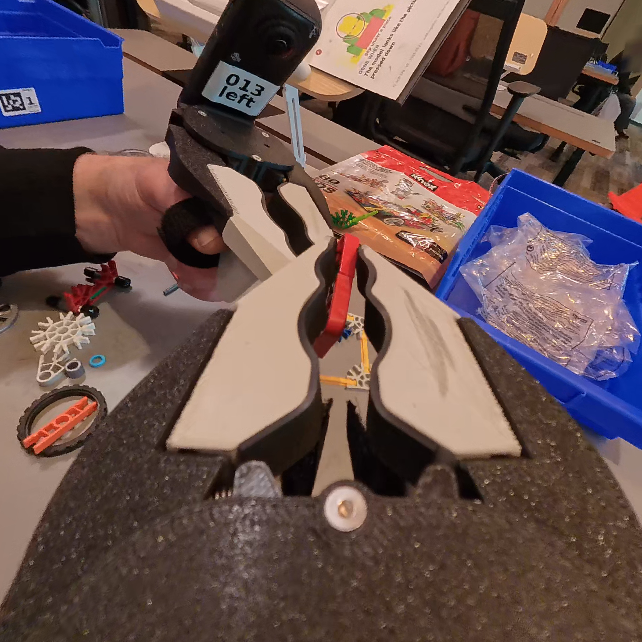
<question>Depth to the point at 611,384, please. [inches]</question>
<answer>14 in or so.</answer>
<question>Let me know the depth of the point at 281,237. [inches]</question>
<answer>I'd say 7 in.</answer>
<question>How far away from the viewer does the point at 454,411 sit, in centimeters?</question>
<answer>Depth: 7 cm.</answer>
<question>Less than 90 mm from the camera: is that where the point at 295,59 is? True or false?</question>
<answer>False.</answer>
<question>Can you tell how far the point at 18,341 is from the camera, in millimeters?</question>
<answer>279 mm or so.</answer>
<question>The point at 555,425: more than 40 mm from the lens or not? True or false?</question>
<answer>True.</answer>
